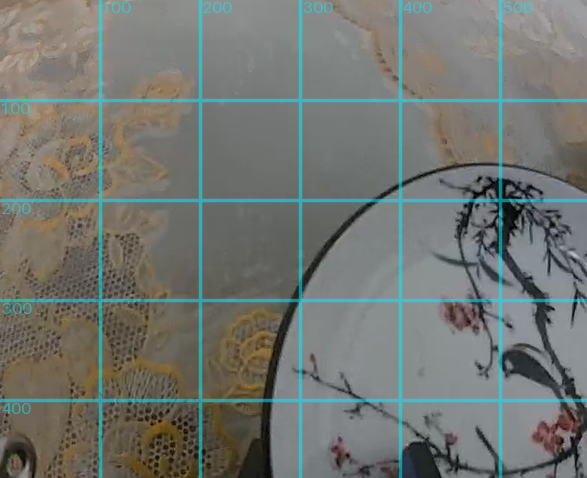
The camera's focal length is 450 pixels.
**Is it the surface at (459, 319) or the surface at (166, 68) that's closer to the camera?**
The surface at (459, 319).

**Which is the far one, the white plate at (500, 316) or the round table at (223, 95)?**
The round table.

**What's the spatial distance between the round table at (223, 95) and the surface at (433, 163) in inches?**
3.6 in.

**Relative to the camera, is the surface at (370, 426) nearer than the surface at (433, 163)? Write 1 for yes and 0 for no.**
1

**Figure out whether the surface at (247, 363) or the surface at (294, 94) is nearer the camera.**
The surface at (247, 363).

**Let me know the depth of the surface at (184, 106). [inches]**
7.1 in.

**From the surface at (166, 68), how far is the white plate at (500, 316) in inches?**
6.8 in.

